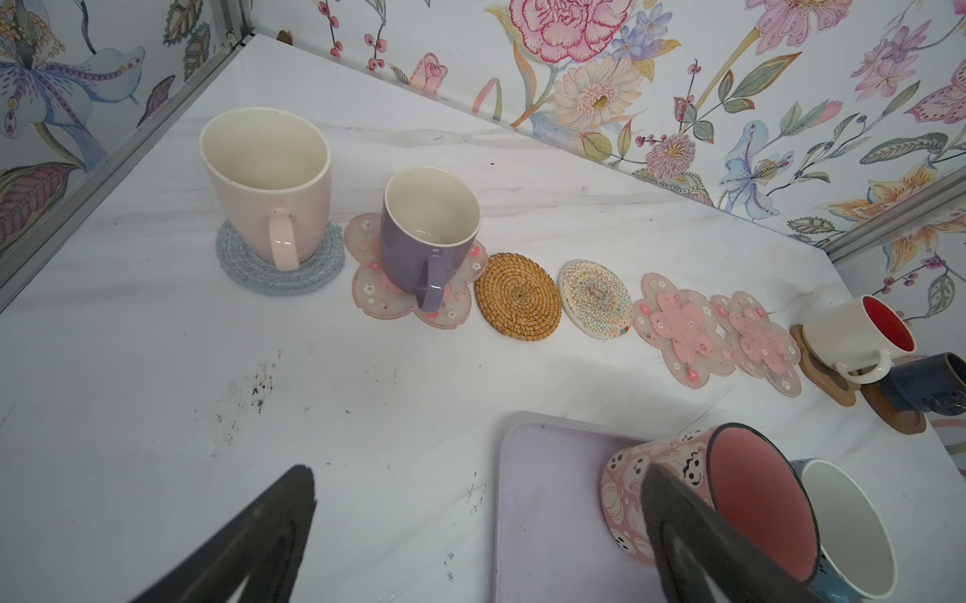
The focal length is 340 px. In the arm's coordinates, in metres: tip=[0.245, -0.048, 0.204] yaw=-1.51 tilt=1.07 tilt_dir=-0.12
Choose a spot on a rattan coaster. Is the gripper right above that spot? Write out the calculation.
Rattan coaster: pixel (518, 298)
Going straight down, the gripper lands at: (393, 516)
Error right in the picture ≈ 0.113 m
Error up in the picture ≈ 0.196 m
Picture right, in the arm's axes = (cos(yaw), sin(yaw)) = (cos(-1.51), sin(-1.51)) = (0.061, -0.998)
Picture up, in the arm's axes = (-sin(yaw), cos(yaw)) = (0.998, 0.061)
Move = error right × picture right + error up × picture up = 0.113 × (0.061, -0.998) + 0.196 × (0.998, 0.061) = (0.203, -0.101) m
Goal = tip + move = (0.245, -0.048) + (0.203, -0.101) = (0.448, -0.149) m
Distance to move = √(0.203² + (-0.101)²) = 0.227 m
Lined up (within 0.02 m)? 0.227 ≥ 0.02, so no
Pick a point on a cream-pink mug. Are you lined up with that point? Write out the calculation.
Cream-pink mug: pixel (266, 154)
Going straight down, the gripper lands at: (393, 516)
Error right in the picture ≈ -0.139 m
Error up in the picture ≈ 0.232 m
Picture right, in the arm's axes = (cos(yaw), sin(yaw)) = (cos(-1.51), sin(-1.51)) = (0.061, -0.998)
Picture up, in the arm's axes = (-sin(yaw), cos(yaw)) = (0.998, 0.061)
Move = error right × picture right + error up × picture up = -0.139 × (0.061, -0.998) + 0.232 × (0.998, 0.061) = (0.223, 0.153) m
Goal = tip + move = (0.245, -0.048) + (0.223, 0.153) = (0.468, 0.105) m
Distance to move = √(0.223² + 0.153²) = 0.270 m
Lined up (within 0.02 m)? 0.270 ≥ 0.02, so no
